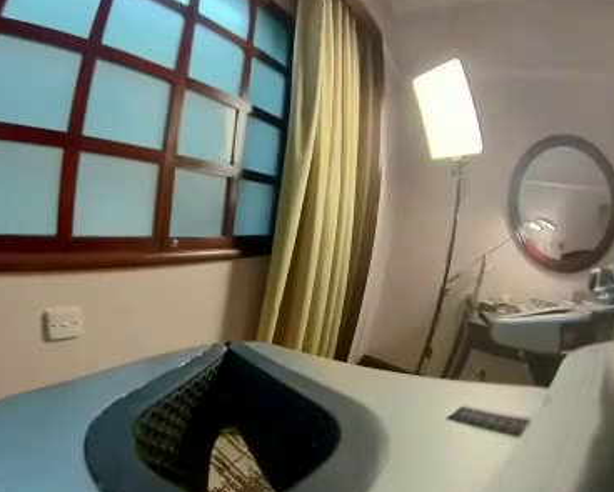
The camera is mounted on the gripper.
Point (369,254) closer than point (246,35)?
no
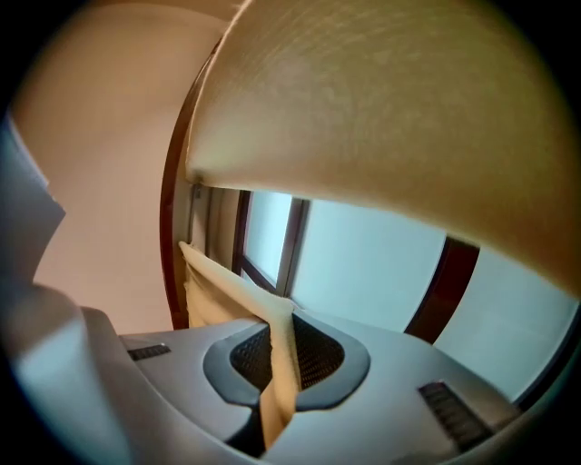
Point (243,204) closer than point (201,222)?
yes
